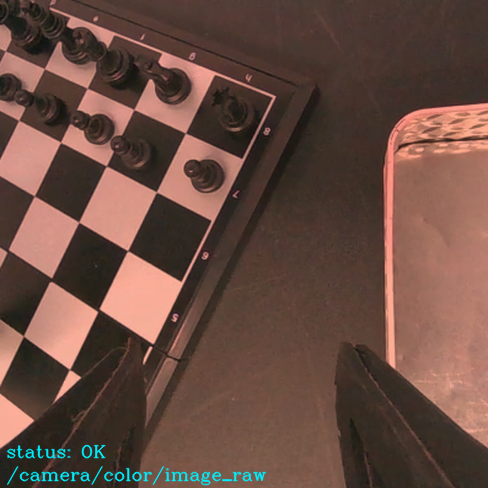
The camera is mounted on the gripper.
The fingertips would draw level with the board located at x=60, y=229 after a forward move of 141 mm.
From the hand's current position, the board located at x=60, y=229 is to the left.
